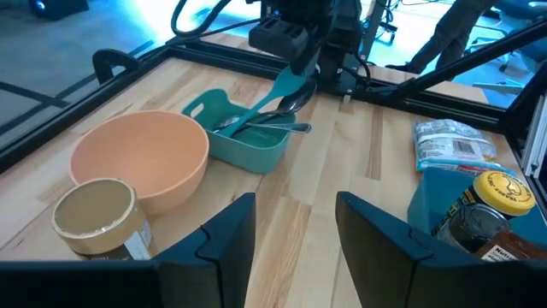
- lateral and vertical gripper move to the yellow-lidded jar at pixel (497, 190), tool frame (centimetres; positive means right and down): 20.3, 6.4
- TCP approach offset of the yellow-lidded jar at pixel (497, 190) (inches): 5.5
